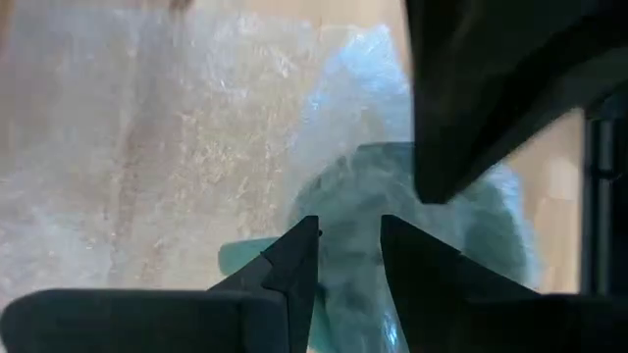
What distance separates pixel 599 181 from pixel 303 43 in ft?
0.730

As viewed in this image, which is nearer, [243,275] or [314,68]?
[243,275]

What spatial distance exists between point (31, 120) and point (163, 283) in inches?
5.70

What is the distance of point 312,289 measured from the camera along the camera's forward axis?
92mm

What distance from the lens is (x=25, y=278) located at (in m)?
0.208

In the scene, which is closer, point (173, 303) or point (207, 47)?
point (173, 303)

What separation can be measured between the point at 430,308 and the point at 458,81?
0.190ft

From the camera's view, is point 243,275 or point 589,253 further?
point 589,253

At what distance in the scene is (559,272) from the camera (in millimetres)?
210

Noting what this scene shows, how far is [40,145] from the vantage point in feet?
0.703

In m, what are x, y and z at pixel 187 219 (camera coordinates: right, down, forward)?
(-0.086, 0.026, 0.211)

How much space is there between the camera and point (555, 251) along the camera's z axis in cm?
21.1

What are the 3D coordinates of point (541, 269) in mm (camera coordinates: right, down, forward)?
(150, 60, 210)

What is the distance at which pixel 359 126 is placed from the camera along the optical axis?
216 mm

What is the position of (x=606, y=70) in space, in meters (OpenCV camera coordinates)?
(0.069, -0.026, 0.075)

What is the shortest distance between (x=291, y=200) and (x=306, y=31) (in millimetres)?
118

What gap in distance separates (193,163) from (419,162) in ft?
0.514

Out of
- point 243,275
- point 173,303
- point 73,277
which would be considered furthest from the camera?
point 73,277

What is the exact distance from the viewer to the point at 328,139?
0.215 m

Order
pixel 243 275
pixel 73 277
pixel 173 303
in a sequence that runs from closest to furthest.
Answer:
pixel 173 303 < pixel 243 275 < pixel 73 277

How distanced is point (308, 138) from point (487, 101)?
0.453 ft

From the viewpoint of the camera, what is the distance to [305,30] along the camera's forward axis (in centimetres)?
22.1

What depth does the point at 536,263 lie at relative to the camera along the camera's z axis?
210 mm
